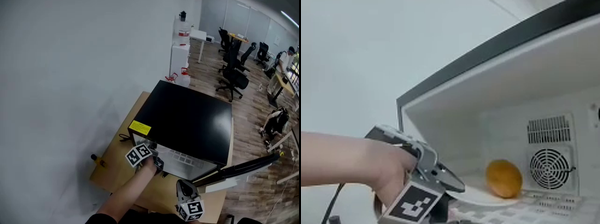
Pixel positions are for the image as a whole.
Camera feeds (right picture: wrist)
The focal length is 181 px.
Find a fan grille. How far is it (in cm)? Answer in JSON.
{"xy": [550, 170], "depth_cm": 31.6}
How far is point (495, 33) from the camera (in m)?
1.140
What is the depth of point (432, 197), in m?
0.190
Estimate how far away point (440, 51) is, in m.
0.797
